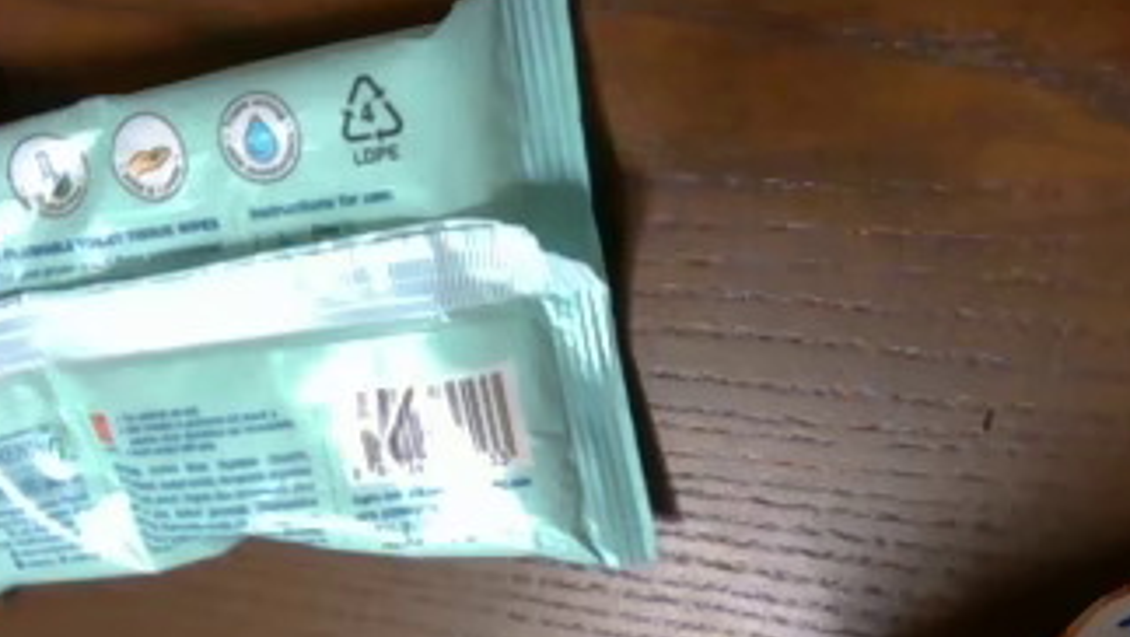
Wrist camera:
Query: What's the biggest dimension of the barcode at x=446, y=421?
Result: About 26 millimeters.
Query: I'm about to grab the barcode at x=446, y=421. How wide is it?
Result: roughly 13 millimeters
